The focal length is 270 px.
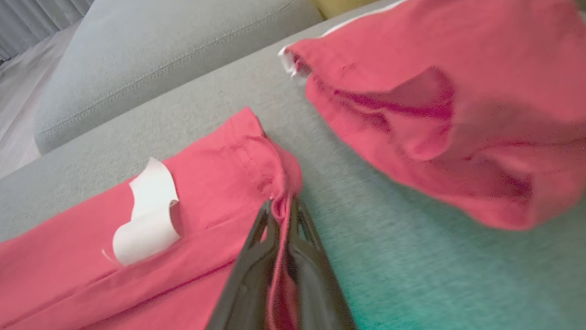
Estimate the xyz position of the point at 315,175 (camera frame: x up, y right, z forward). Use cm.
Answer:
(-0.5, 1.2, 14.4)

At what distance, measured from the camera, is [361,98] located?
11.9 cm

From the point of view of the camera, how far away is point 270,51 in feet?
0.91

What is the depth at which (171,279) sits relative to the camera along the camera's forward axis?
11.1 cm

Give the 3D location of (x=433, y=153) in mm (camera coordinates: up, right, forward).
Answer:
(4, 46, 90)

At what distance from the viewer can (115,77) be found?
0.42m

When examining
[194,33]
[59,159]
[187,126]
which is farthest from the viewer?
[194,33]

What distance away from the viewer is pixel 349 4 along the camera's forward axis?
429mm

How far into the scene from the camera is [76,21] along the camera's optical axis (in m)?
2.75

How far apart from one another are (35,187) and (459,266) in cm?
30.8

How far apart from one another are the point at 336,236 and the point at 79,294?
12.2cm

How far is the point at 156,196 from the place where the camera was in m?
0.14

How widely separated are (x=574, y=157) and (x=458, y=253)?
0.158ft

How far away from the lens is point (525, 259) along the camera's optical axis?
9.8 cm

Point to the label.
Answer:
(146, 219)

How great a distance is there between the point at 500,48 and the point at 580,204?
2.94 inches

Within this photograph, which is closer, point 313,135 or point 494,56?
point 494,56

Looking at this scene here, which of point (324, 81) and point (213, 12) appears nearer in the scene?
point (324, 81)
